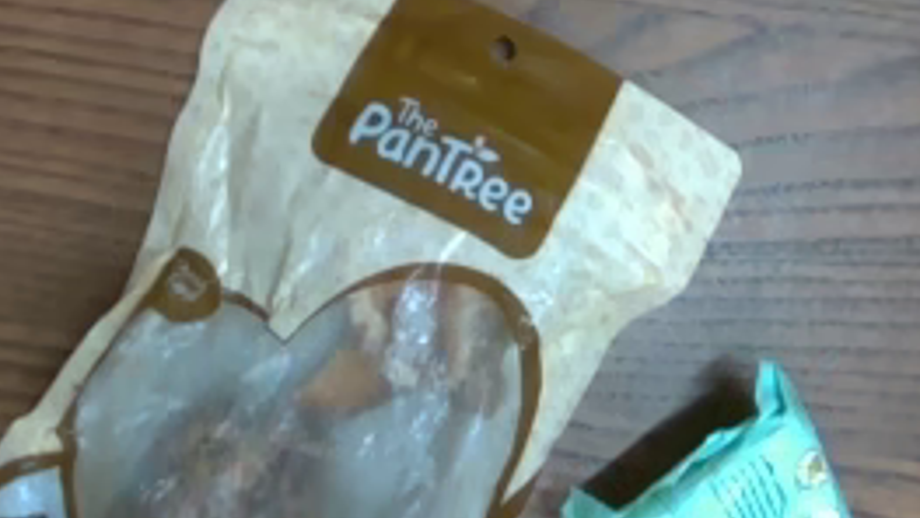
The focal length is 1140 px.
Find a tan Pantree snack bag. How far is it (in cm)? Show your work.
Position in the image: (442, 201)
Edge pixels: (131, 276), (530, 479)
Size in pixels = √((530 - 131)² + (479 - 276)²) = 448 px
Real size ≈ 13.0 cm
Depth = focal length × real size / size in pixels = 1140 × 13.0 / 448 = 33.1 cm
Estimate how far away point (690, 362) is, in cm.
33.7
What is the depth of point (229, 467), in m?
0.311
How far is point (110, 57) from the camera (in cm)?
34.0
